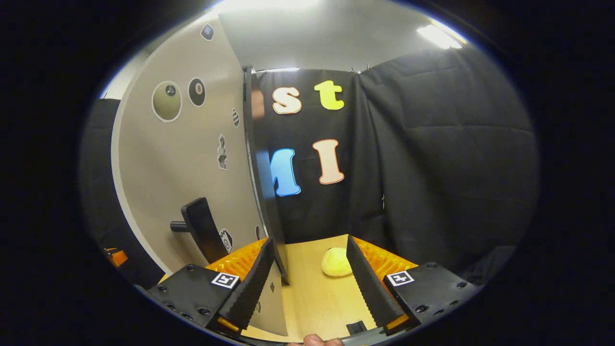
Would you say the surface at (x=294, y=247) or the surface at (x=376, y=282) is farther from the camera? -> surface at (x=294, y=247)
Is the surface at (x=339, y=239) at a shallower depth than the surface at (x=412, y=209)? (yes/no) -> no
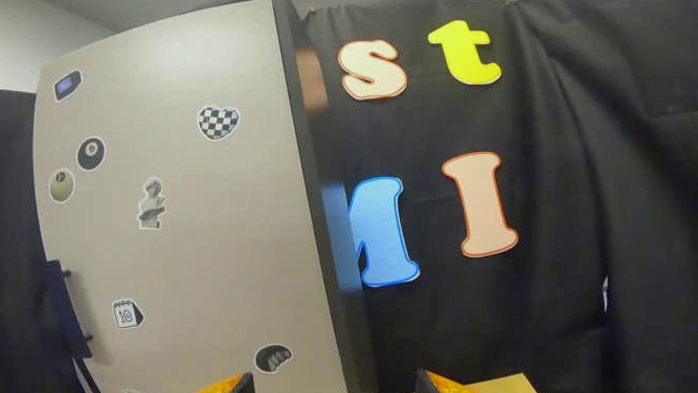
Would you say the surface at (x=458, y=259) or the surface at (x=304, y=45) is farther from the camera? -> surface at (x=458, y=259)
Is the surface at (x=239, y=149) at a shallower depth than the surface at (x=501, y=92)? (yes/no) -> yes
